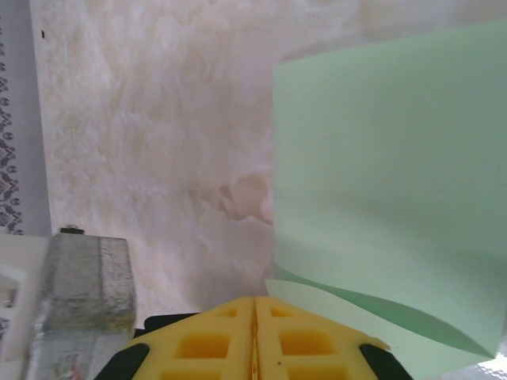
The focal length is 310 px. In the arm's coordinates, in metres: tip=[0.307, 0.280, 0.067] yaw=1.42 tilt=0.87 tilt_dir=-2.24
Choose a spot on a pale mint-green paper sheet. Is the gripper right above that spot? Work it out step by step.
Pale mint-green paper sheet: pixel (391, 130)
Spot straight below the gripper: (350, 269)
Gap right in the image ≈ 0.018 m
Gap up in the image ≈ 0.057 m
Image right, in the arm's axes = (cos(yaw), sin(yaw)) = (cos(1.42), sin(1.42)) = (0.150, 0.989)
Image up, in the arm's axes = (-sin(yaw), cos(yaw)) = (-0.989, 0.150)
Move = gap right · image right + gap up · image up = 0.018 · (0.150, 0.989) + 0.057 · (-0.989, 0.150) = (-0.054, 0.026) m
Goal = tip + move = (0.307, 0.280) + (-0.054, 0.026) = (0.253, 0.306) m
Length of the move = √((-0.054)² + 0.026²) = 0.060 m
Lined up (within 0.02 m)? 0.060 ≥ 0.02, so no
